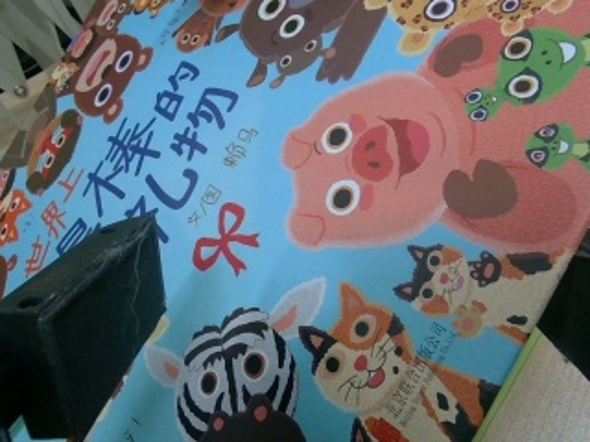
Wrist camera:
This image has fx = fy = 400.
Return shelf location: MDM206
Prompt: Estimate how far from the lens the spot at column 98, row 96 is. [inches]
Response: 7.5

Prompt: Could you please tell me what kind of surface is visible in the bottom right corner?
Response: A light wood-like surface

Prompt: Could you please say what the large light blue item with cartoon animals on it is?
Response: A children's picture book

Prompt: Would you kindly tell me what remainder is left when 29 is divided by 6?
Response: 5

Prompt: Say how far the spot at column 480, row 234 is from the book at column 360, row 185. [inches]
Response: 1.3

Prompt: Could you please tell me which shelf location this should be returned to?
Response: MDM206

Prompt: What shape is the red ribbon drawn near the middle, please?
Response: A bow

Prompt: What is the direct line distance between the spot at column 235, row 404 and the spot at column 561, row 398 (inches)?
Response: 4.5

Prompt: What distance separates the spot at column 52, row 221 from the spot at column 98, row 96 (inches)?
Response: 2.4

